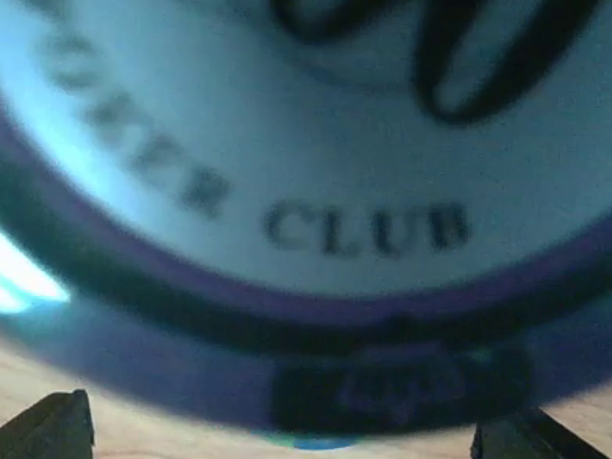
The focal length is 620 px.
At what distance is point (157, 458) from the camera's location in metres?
0.12

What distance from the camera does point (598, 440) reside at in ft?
0.39

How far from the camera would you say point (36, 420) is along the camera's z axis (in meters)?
0.08

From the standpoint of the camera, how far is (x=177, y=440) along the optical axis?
0.11m

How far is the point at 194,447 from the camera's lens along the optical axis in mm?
114

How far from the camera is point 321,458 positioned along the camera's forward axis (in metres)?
0.12

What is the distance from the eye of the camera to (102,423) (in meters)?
0.11

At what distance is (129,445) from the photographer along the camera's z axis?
113mm

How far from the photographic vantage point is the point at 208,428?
4.42 inches
